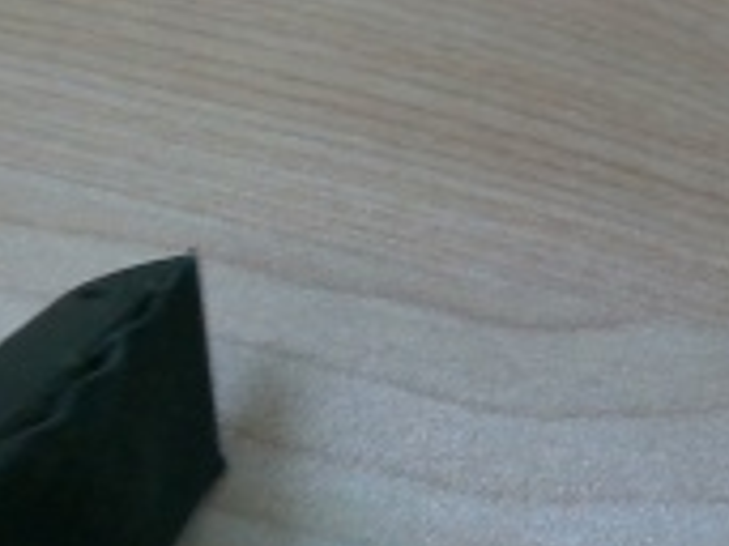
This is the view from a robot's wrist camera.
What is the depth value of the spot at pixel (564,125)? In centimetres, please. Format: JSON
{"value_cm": 11.2}

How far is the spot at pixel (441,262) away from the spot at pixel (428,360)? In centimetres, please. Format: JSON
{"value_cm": 1.2}

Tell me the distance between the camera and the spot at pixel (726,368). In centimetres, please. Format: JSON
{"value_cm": 9.6}

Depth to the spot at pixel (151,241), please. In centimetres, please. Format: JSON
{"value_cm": 11.6}

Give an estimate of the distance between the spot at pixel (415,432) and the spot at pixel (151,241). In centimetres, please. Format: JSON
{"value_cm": 4.0}

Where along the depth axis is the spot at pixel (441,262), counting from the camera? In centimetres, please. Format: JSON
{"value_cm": 10.8}

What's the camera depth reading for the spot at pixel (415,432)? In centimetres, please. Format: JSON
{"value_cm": 10.0}

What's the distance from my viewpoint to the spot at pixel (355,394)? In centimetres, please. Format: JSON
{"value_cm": 10.4}

